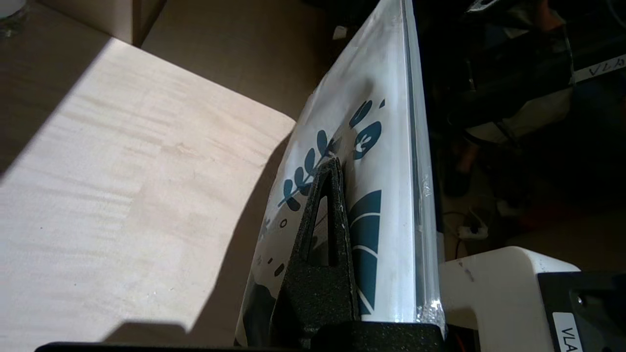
how much further is the spot at pixel (465,213) than the spot at pixel (95,105) from the cam
No need to be exact.
1233 millimeters.
What distance is the spot at pixel (509,332) from the camera at? No need to be exact.
217 millimeters.
Range to the spot at pixel (195,249)? No need to be exact.
246 millimeters.
Depth of the spot at pixel (569,295) from the viewer? No need to be exact.
200 millimeters.
